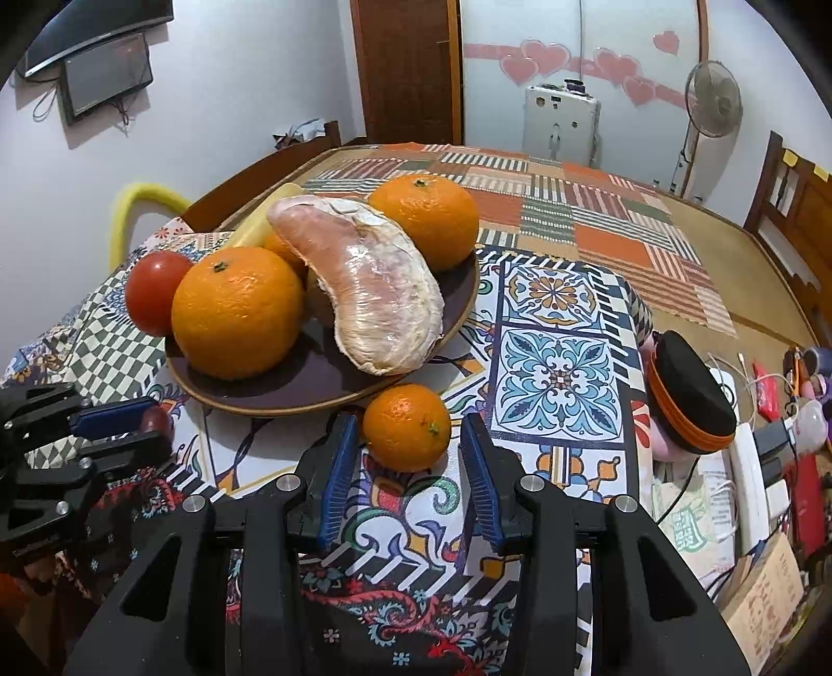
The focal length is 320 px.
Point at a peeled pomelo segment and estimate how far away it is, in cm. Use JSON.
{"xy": [364, 291], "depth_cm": 12.2}
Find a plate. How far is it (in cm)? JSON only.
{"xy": [312, 406], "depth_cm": 11.5}
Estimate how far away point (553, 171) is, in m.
0.862
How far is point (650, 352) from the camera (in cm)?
30.8
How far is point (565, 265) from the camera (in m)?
0.210
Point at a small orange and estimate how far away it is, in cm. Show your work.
Pixel: (407, 427)
Edge pixels: (389, 388), (425, 470)
Size in the image = √((425 − 389)² + (470 − 388)²) = 90 px
Actual size ≈ 3.3 cm
Distance from the camera = focal length × actual size / size in the image = 320 × 3.3 / 90 = 11.7 cm
